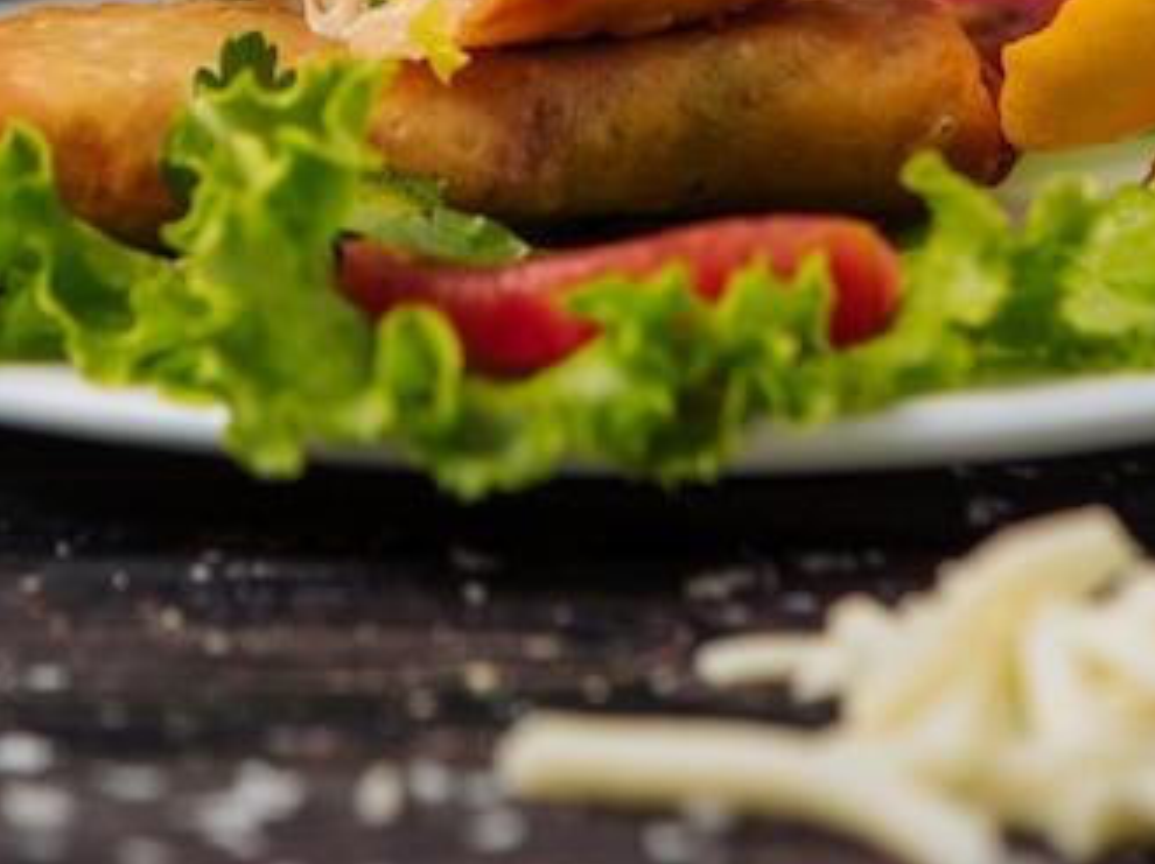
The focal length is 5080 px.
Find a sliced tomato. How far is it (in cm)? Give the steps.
Pixel: (544, 281)
Edges: (355, 302), (894, 260)
Apparent size = √((894 − 355)² + (302 − 260)²) = 541 px
Actual size ≈ 4.7 cm
Distance from the camera = focal length × actual size ÷ apparent size = 5080 × 4.7 ÷ 541 = 44.1 cm
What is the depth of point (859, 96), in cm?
49.6
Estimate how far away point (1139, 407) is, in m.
0.429
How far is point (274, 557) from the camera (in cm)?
43.5
